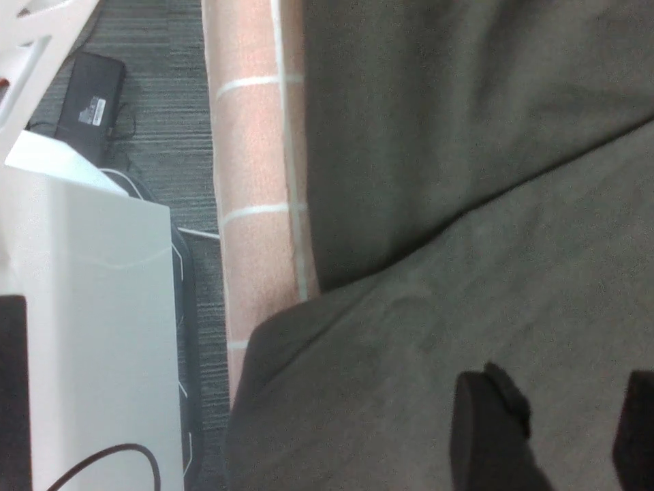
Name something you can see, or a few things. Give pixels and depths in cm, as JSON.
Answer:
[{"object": "shirt", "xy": [499, 239], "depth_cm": 23.9}]

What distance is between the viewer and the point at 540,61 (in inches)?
10.04

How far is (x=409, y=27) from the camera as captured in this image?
24.5cm

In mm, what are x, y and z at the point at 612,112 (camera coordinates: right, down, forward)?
(119, -55, 258)

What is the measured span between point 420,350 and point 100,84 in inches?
35.88

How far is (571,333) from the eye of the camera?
0.238m

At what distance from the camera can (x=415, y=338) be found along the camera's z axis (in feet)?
0.741

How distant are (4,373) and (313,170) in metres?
0.124

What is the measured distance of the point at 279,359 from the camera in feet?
0.702

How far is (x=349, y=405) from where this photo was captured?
0.711ft

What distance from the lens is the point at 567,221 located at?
24.6 cm

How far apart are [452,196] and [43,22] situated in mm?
229

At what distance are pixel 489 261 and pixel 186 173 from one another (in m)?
0.835

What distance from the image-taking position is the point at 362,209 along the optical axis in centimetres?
23.0

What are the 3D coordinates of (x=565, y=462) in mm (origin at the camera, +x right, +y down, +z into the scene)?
(89, 81, 229)

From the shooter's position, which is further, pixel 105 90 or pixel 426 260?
pixel 105 90
